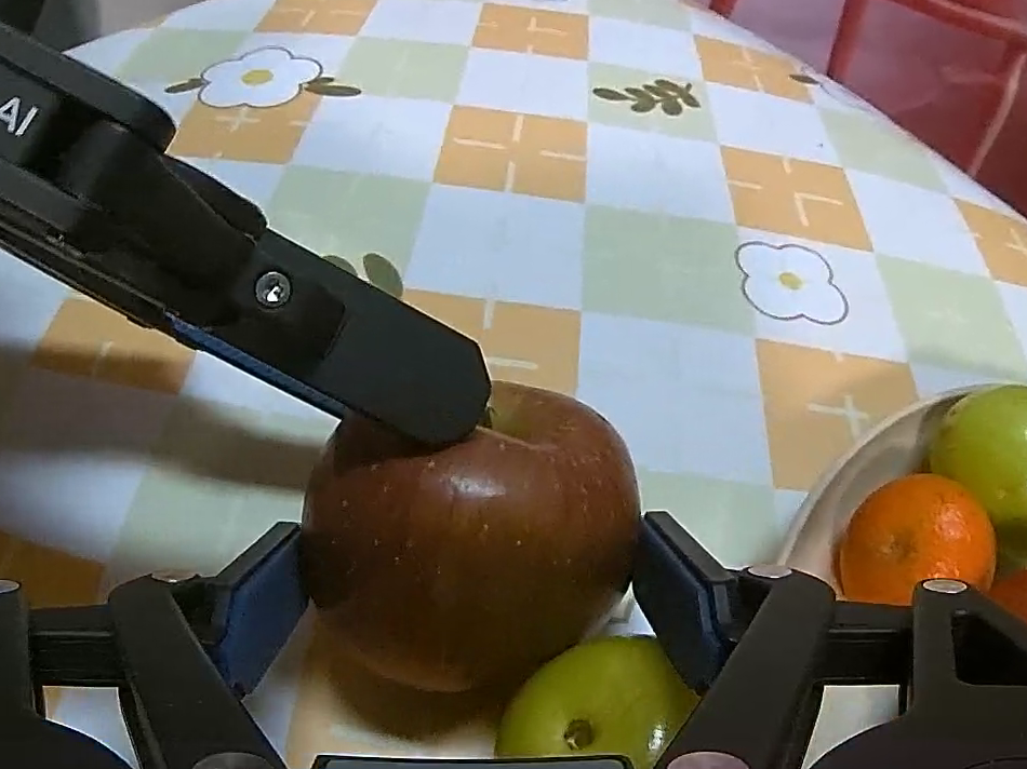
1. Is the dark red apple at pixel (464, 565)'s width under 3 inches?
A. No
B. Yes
B
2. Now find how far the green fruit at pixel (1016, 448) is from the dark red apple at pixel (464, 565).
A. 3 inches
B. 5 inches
B
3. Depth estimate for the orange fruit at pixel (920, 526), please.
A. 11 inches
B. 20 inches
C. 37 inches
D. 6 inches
D
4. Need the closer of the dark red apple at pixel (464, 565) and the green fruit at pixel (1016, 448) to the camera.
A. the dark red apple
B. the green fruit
A
